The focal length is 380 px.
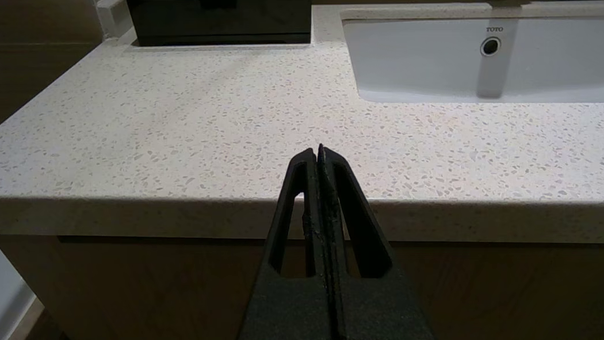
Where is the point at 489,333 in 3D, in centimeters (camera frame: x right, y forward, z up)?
(17.2, 34.4, -15.0)

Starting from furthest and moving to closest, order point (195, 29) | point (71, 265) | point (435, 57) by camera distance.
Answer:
point (435, 57), point (195, 29), point (71, 265)

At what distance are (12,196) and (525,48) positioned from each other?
2.257ft

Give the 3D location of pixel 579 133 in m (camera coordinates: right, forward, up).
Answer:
(0.210, 0.291, 0.027)

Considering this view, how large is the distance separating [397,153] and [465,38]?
1.357 feet

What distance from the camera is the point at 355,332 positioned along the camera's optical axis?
71mm

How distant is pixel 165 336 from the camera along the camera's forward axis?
1.227 ft

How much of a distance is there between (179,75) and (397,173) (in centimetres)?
25.5

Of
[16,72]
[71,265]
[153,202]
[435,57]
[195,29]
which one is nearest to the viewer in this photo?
[153,202]

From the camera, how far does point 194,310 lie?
33.7 cm

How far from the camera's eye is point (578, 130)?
0.970 ft

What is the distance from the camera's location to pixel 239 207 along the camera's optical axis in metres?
0.242

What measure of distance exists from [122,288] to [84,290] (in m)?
0.040

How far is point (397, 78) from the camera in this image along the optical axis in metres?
0.624

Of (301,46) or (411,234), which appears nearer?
(411,234)

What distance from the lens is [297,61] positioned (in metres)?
0.412

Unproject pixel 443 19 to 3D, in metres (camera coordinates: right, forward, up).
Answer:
(0.213, 0.577, 0.226)

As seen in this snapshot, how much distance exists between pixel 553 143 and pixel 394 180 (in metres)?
0.130

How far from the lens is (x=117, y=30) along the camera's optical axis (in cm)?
48.0

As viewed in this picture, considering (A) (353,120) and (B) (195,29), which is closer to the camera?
(A) (353,120)

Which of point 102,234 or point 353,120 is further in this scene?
point 353,120

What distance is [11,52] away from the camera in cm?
49.2

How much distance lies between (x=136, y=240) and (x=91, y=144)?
8.6 centimetres
